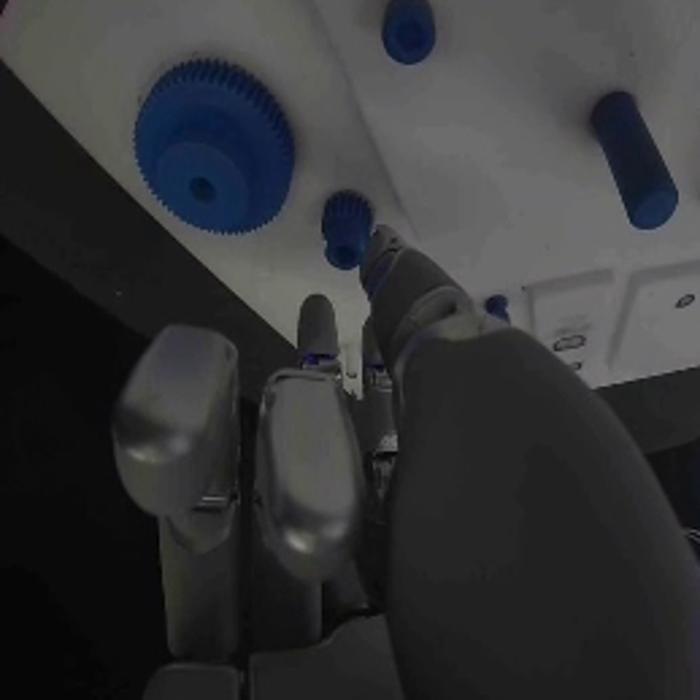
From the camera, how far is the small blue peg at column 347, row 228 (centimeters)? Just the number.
14.6

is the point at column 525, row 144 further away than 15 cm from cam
no

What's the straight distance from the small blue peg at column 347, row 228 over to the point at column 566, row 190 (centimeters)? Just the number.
8.8

